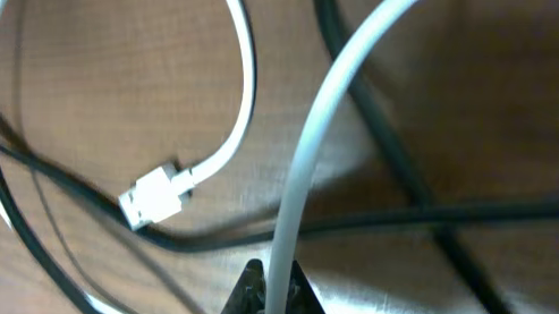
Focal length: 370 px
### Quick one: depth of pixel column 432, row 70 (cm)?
about 8.5 centimeters

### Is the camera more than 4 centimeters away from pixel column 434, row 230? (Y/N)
Y

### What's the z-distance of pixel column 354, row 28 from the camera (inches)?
about 3.6 inches

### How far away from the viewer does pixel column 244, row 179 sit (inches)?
about 4.3 inches

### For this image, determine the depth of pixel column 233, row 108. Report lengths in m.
about 0.109 meters

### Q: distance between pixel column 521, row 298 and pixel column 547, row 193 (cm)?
about 2.5 centimeters

